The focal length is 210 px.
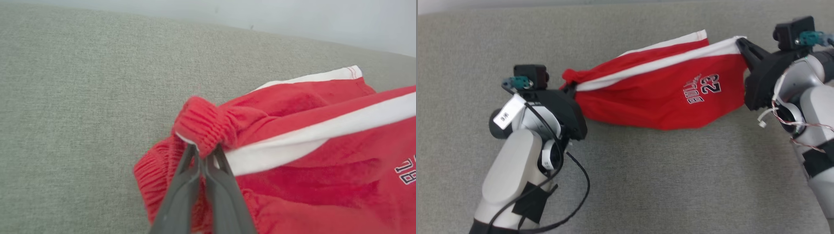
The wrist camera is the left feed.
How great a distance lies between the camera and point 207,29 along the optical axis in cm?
24.1

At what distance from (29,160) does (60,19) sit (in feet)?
0.489

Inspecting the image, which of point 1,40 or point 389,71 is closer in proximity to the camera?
point 1,40

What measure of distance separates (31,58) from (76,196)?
125 millimetres

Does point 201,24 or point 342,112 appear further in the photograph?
point 201,24

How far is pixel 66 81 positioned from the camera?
15.6cm

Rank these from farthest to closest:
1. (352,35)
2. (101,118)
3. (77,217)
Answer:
(352,35)
(101,118)
(77,217)

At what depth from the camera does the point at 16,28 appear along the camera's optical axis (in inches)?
6.85

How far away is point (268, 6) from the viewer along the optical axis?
401 mm

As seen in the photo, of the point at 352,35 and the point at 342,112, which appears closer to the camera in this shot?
the point at 342,112

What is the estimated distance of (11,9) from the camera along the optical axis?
0.617 feet

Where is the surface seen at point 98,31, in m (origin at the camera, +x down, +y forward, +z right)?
(-0.084, 0.195, -0.107)

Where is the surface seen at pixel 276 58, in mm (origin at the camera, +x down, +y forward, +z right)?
(-68, 243, 80)

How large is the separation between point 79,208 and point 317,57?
299mm

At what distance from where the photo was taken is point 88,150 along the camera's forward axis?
0.441 feet

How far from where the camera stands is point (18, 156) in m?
0.122

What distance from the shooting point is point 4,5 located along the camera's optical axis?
190 millimetres

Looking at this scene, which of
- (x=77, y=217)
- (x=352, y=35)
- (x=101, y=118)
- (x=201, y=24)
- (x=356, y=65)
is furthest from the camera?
(x=352, y=35)

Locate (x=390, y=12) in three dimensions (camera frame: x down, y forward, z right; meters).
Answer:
(-0.230, 0.445, 0.401)

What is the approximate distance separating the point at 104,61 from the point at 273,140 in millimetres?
154

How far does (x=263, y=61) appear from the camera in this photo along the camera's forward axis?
0.763 ft

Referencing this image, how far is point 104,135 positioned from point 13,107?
0.226 feet

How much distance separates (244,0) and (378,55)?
24.5 centimetres
